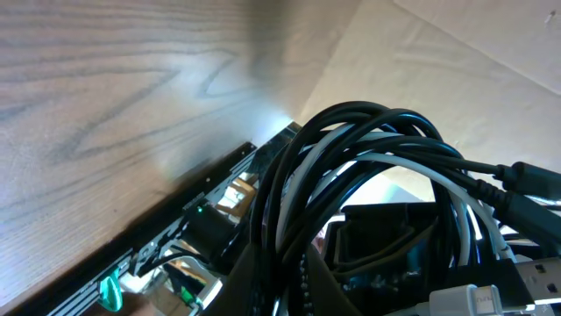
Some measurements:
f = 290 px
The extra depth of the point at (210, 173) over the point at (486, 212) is 0.319 m.
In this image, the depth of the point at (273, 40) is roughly 0.376 m.
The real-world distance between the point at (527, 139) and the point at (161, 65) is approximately 0.850 m.
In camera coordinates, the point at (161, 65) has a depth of 0.218 m.
